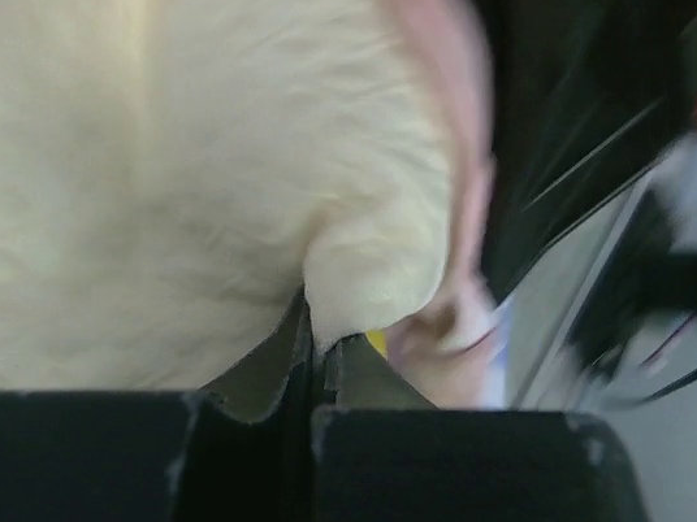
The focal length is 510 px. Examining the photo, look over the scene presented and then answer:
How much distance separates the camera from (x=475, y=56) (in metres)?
0.14

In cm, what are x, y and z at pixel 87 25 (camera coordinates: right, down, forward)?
(-8.2, -7.5, 15.7)

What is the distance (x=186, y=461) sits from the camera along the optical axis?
36 mm

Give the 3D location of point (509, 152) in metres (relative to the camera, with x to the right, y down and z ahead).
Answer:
(0.047, -0.032, 0.148)

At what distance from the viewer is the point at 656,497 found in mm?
517

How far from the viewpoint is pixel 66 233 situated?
0.557 feet

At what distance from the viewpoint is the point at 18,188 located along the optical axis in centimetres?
16.4

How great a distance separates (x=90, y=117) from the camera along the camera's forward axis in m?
0.16

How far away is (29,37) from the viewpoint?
0.513 ft

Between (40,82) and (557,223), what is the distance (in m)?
0.17

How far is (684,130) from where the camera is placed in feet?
0.50

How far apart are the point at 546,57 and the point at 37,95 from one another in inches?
6.13

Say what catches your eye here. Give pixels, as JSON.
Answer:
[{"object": "pillow", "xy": [169, 166]}, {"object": "pillowcase hem", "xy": [449, 192]}]

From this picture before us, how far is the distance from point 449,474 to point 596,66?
141 millimetres

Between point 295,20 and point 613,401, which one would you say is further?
point 613,401

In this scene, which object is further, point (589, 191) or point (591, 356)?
point (591, 356)

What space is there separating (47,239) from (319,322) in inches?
4.23

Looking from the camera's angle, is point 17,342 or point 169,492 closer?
point 169,492
